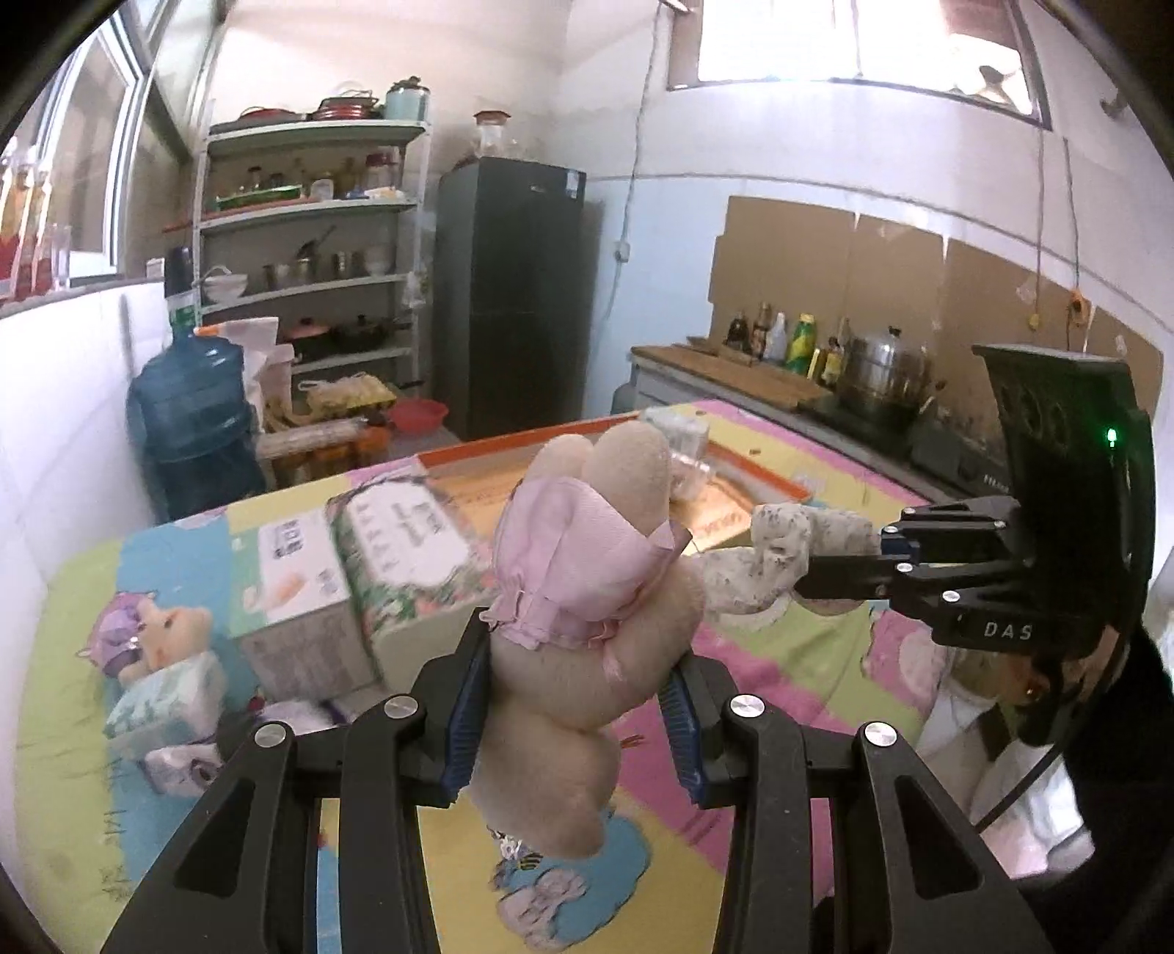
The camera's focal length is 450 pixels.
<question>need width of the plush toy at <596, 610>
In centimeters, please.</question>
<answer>About 4.4 centimeters, judging by the image.</answer>
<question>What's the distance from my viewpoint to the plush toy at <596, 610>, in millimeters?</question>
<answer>About 91 millimeters.</answer>
